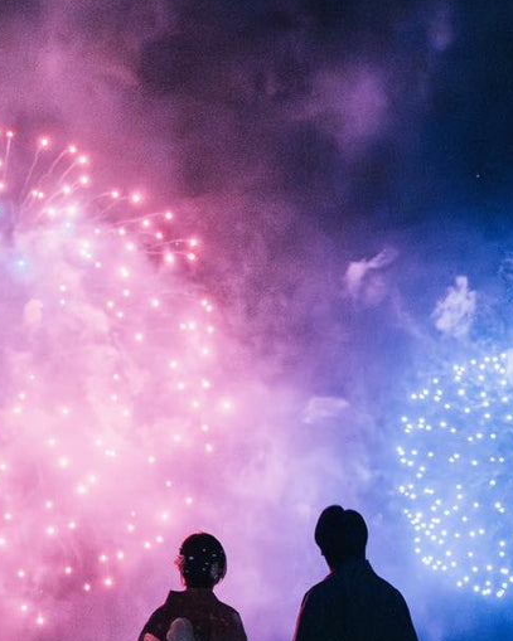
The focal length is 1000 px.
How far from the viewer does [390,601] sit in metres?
5.34

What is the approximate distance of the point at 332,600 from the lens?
533 centimetres

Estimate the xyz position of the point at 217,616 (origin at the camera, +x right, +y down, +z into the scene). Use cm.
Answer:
(-21, 159, 520)

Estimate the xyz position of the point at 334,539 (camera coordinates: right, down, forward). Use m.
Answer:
(0.43, 1.24, 5.51)

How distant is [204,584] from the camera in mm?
5322

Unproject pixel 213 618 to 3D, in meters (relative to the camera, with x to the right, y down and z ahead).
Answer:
(-0.23, 1.59, 5.18)

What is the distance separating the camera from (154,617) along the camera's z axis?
206 inches

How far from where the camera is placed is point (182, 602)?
5246 millimetres

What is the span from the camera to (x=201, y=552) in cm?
536

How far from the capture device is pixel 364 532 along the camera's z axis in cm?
555

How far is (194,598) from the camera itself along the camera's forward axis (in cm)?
527

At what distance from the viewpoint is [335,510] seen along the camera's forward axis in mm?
5573
